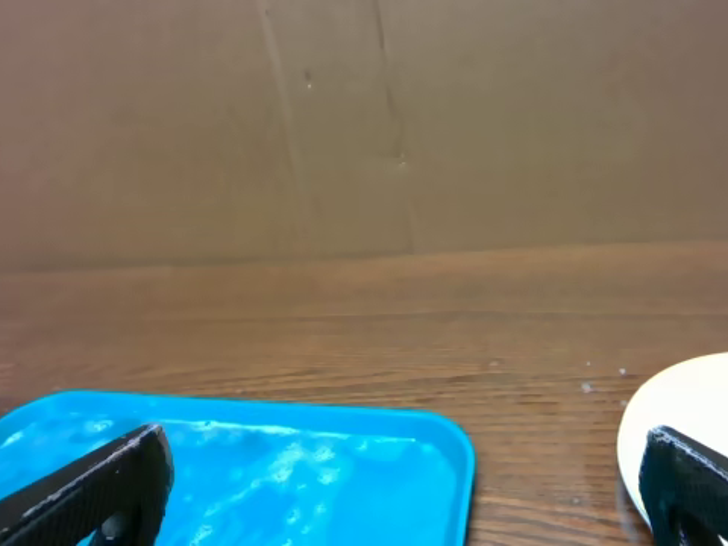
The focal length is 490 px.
How far from the camera would you say the cardboard wall at (530, 123) is? Answer in m. Digits only. Answer: 0.535
I want to know how far the point at (9, 408) is from the camera. Answer in m. Digits only. Answer: 0.492
depth from camera for the point at (5, 423)
Answer in m. Digits only. Answer: 0.439
Compute the depth of the point at (351, 56) in camera coordinates. Answer in m. Digits only. Answer: 0.566
Give the depth of the point at (557, 522) relative to the camera. Answer in m. Digits only. Answer: 0.266
Is the camera closer to the point at (44, 302) than to the point at (698, 70)? Answer: no
What is the depth value of the point at (167, 417)? Answer in m. Digits only. Answer: 0.419
